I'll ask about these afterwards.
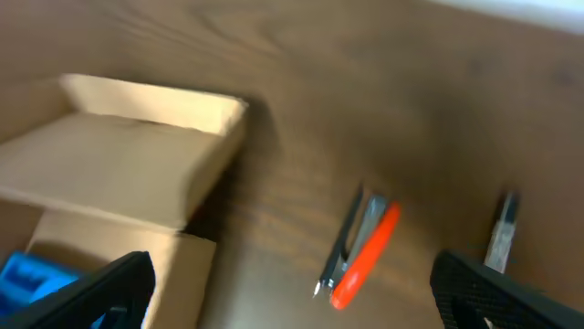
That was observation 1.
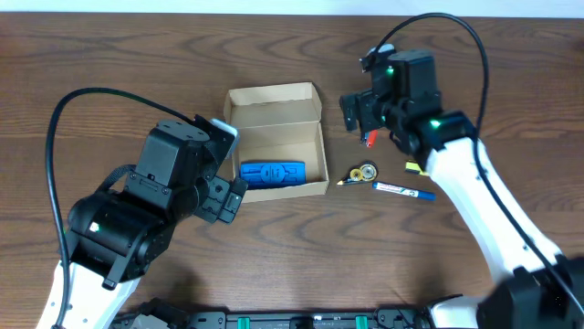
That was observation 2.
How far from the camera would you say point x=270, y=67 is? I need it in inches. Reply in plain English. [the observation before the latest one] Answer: 13.3 inches.
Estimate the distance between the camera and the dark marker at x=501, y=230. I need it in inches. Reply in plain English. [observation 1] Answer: The depth is 10.3 inches.
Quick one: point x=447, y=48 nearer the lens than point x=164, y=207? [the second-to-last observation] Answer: no
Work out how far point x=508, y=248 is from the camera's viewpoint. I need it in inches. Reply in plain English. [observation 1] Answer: I'd estimate 10.1 inches.
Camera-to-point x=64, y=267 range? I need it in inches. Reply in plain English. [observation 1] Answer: Roughly 11.0 inches.
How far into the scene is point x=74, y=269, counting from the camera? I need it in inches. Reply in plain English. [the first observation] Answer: The depth is 11.0 inches.
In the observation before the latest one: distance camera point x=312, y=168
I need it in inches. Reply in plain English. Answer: The depth is 11.8 inches.
